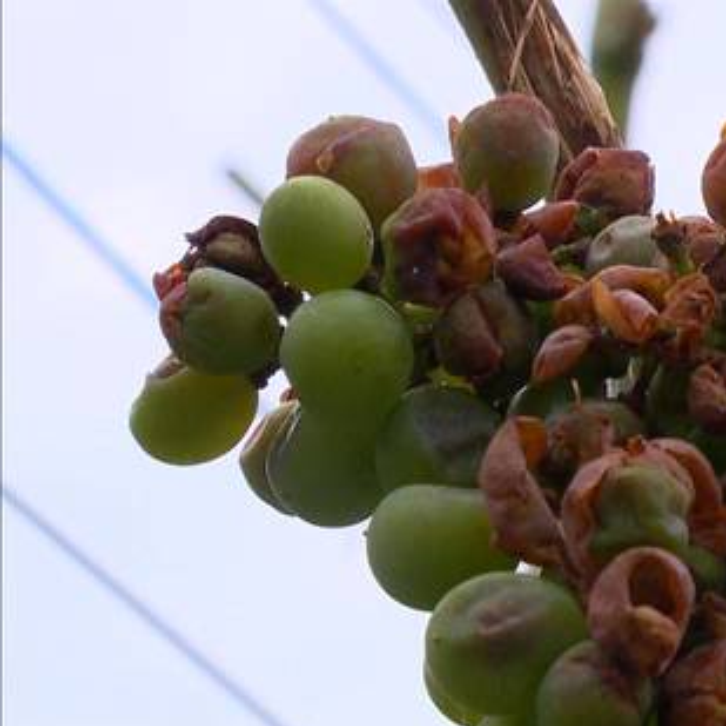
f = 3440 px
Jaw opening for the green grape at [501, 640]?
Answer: 0.6 inches
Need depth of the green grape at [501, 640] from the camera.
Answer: 12.9 inches
